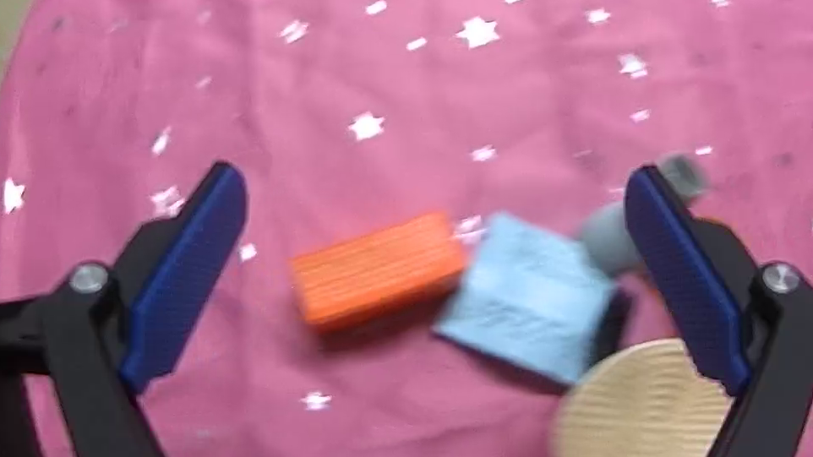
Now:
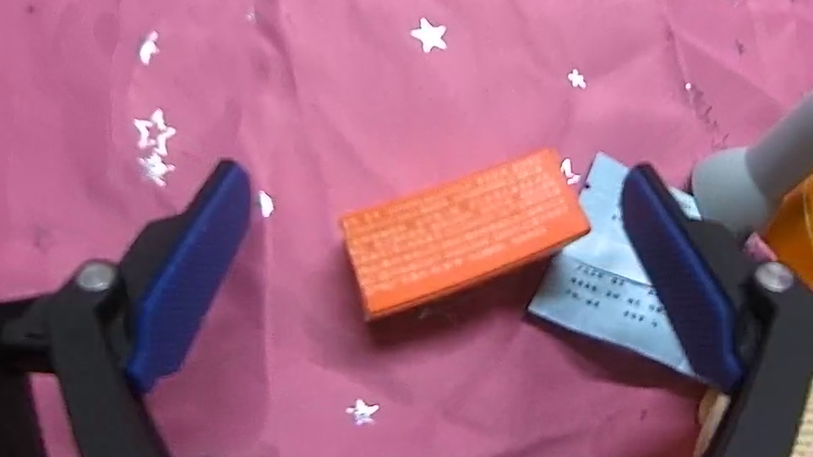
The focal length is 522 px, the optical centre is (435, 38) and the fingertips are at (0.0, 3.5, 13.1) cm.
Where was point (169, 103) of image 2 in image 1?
[177, 181]
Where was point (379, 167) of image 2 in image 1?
[329, 225]
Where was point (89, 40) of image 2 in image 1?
[115, 134]
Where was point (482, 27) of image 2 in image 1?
[411, 116]
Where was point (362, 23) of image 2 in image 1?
[317, 118]
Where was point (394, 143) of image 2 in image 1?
[341, 207]
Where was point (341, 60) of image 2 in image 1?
[301, 147]
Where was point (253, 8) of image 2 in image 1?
[236, 109]
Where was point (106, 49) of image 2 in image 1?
[129, 142]
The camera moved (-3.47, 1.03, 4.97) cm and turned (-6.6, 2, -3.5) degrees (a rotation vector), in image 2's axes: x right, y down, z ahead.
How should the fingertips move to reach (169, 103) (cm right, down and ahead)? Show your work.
Same point in image 1: (177, 181)
Lens distortion: too large to triangulate
Depth ≈ 13.7 cm
Right of the camera ≈ -7.7 cm
Down from the camera ≈ 1.9 cm
From the fingertips = (right, down, depth) − fingertips = (-7.7, 1.9, 13.7) − (0.0, 3.5, 13.1) = (-7.7, -1.6, 0.6) cm
Between the fingers? no
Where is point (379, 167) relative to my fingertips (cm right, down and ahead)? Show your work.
Same point in image 1: (329, 225)
Lens distortion: too large to triangulate
Depth ≈ 13.9 cm
Right of the camera = (x − centre x) × depth / focal length = (379 − 435) × 13.9 / 522 = -1.5 cm
Down from the camera = (y − centre y) × depth / focal length = (167 − 38) × 13.9 / 522 = 3.4 cm
From the fingertips = (right, down, depth) − fingertips = (-1.5, 3.4, 13.9) − (0.0, 3.5, 13.1) = (-1.5, -0.1, 0.8) cm
Between the fingers? maybe
